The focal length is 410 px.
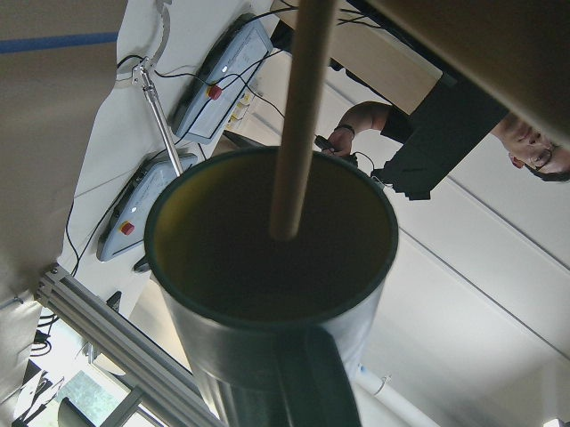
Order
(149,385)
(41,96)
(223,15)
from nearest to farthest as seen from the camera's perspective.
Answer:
1. (41,96)
2. (149,385)
3. (223,15)

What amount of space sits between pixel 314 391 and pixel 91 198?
819 millimetres

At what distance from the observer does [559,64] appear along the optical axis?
78 mm

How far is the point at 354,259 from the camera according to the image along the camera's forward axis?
150 millimetres

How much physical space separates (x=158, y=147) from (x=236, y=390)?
862 millimetres

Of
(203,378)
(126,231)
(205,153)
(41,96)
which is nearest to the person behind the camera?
(203,378)

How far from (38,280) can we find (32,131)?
29.4 cm

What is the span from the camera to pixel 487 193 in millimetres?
2226

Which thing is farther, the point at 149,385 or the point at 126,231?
the point at 126,231

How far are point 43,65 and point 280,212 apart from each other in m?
0.337

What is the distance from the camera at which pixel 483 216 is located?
2.281 meters

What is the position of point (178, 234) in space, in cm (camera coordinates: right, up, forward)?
(-3.6, -0.7, 13.9)

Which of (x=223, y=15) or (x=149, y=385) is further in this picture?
(x=223, y=15)

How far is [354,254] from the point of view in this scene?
0.150 meters

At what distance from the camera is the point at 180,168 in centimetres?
92.3

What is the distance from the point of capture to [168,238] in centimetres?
13.3

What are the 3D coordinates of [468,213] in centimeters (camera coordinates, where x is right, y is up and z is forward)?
(102.4, 0.7, 230.1)

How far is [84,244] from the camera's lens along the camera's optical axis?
0.910 metres

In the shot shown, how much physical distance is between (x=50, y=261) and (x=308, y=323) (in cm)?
60.3

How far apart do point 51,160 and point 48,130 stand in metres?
0.047

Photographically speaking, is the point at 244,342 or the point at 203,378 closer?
the point at 244,342

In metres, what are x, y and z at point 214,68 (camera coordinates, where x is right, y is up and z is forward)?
(-0.141, 0.294, 0.825)

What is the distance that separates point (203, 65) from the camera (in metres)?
0.838
